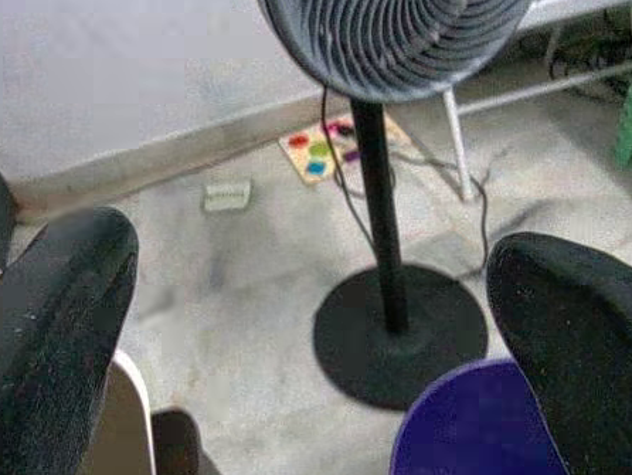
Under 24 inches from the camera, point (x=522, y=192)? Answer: no
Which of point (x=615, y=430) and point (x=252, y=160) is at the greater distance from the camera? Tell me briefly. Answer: Point (x=252, y=160).
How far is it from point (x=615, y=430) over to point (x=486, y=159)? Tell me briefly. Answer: Straight line: 48.1 inches.
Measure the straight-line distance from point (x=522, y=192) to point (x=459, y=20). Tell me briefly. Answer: About 27.6 inches, straight-line.
